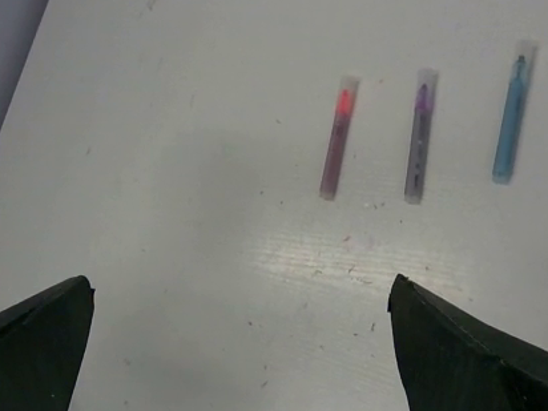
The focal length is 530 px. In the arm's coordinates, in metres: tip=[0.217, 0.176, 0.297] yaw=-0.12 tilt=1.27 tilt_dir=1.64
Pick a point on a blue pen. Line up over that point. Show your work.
Blue pen: pixel (519, 83)
Where the gripper would land: (460, 368)
Error right in the picture ≈ 0.073 m
Error up in the picture ≈ 0.214 m
Picture right, in the arm's axes = (cos(yaw), sin(yaw)) = (cos(-0.12), sin(-0.12)) = (0.993, -0.120)
Picture up, in the arm's axes = (-sin(yaw), cos(yaw)) = (0.120, 0.993)
Move = error right × picture right + error up × picture up = 0.073 × (0.993, -0.120) + 0.214 × (0.120, 0.993) = (0.098, 0.204) m
Target = tip + move = (0.217, 0.176) + (0.098, 0.204) = (0.315, 0.380) m
Length of the move = √(0.098² + 0.204²) = 0.226 m
Lined up before the move (within 0.02 m)? 0.226 ≥ 0.02, so no
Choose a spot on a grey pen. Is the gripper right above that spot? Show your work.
Grey pen: pixel (424, 97)
Where the gripper would land: (460, 368)
Error right in the picture ≈ 0.000 m
Error up in the picture ≈ 0.226 m
Picture right, in the arm's axes = (cos(yaw), sin(yaw)) = (cos(-0.12), sin(-0.12)) = (0.993, -0.120)
Picture up, in the arm's axes = (-sin(yaw), cos(yaw)) = (0.120, 0.993)
Move = error right × picture right + error up × picture up = 0.000 × (0.993, -0.120) + 0.226 × (0.120, 0.993) = (0.027, 0.224) m
Target = tip + move = (0.217, 0.176) + (0.027, 0.224) = (0.244, 0.400) m
Length of the move = √(0.027² + 0.224²) = 0.226 m
Lined up (within 0.02 m)? 0.226 ≥ 0.02, so no
